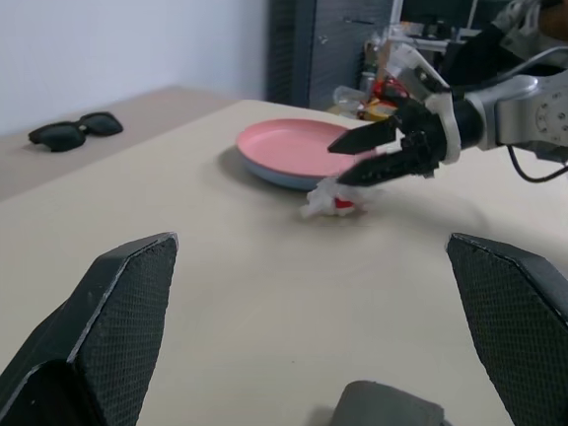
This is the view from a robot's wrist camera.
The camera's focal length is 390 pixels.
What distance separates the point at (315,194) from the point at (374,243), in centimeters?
Roughly 8 centimeters.
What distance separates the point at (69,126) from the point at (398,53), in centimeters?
Roughly 46 centimeters.
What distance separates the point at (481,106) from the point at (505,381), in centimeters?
Roughly 33 centimeters.
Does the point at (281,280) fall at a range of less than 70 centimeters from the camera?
Yes
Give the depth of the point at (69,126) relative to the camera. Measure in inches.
Roughly 22 inches.
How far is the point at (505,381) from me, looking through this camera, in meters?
Close to 0.08 meters.
